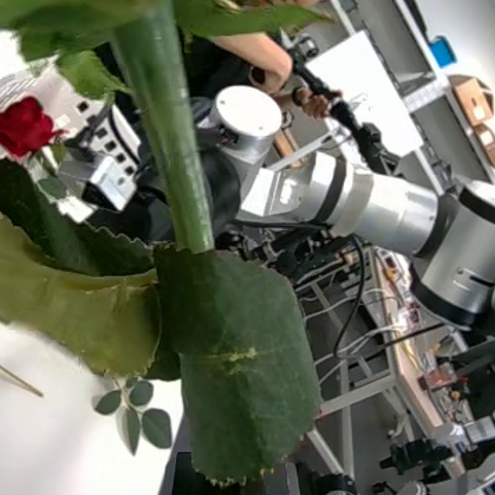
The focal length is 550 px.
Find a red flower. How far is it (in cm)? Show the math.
Pixel: (22, 128)
Edge pixels: (2, 144), (43, 114)
Size in the image = sqrt((43 - 2)^2 + (144 - 114)^2) = 51 px
Real size ≈ 6.7 cm
Depth = focal length * real size / size in the image = 550 * 6.7 / 51 = 72.3 cm
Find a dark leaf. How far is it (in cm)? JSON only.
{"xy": [157, 426], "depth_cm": 72.7}
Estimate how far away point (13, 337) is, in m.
0.60
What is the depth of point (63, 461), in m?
0.57
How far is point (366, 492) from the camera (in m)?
3.30
